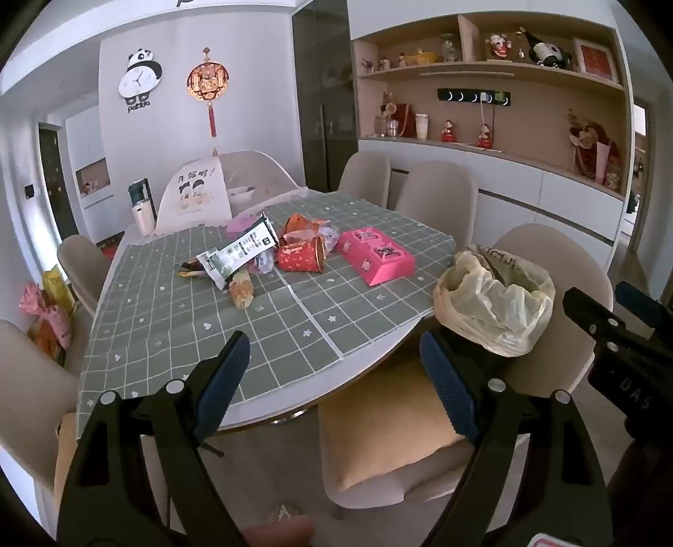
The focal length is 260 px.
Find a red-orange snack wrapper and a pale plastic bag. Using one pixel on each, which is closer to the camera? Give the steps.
Red-orange snack wrapper: pixel (302, 255), depth ≈ 49.6 cm
Pale plastic bag: pixel (505, 316), depth ≈ 31.6 cm
Depths: 31.6 < 49.6
Closer to the camera: pale plastic bag
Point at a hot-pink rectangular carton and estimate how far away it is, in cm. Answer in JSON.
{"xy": [372, 253], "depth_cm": 49.8}
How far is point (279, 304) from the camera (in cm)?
44.2
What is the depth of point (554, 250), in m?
0.390
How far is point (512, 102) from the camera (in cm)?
91.5
